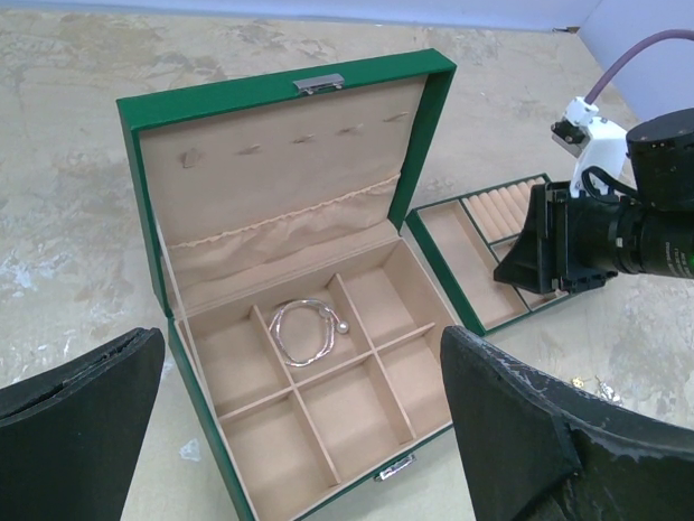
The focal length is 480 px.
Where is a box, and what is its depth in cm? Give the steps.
Location: (467, 226)
Edge pixels: (475, 192), (511, 323)
Size in the image = √((511 - 475)² + (323 - 192)²) = 136 px
Physical size ≈ 16.2 cm
Depth = focal length × physical size / size in the image = 480 × 16.2 / 136 = 57.2 cm
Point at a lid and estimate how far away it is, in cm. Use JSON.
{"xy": [277, 157], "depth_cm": 33.2}
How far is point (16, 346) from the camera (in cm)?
38.1
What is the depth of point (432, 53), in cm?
34.8
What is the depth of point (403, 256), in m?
0.463
